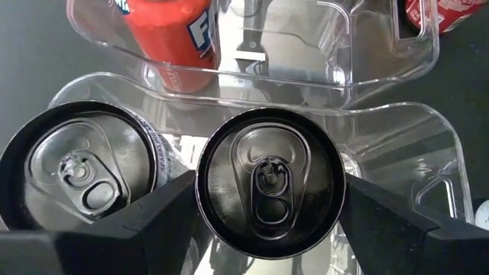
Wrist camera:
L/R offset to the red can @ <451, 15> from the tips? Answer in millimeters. 218 mm to the right.
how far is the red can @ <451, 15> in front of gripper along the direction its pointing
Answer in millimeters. 210 mm.
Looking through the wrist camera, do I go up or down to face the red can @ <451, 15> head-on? Up.
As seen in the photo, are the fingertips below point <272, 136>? Yes.
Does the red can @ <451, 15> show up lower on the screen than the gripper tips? No.
